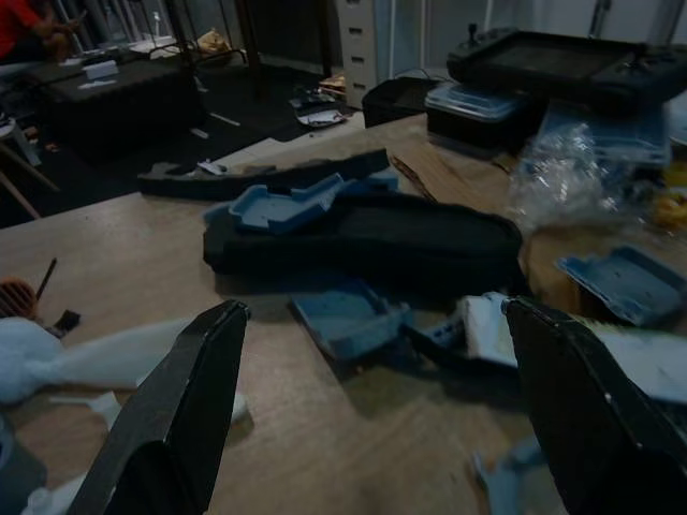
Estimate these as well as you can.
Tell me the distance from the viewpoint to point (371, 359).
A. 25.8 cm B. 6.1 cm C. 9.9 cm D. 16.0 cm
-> A
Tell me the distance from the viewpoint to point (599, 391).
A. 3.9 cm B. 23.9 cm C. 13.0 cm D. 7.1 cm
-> D
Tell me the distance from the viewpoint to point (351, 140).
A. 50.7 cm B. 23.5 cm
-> A
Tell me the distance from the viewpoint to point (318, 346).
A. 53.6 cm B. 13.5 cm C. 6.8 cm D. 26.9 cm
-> D
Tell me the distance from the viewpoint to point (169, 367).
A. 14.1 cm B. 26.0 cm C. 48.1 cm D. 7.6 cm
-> D
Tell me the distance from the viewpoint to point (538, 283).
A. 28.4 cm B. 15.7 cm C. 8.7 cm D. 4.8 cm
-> A
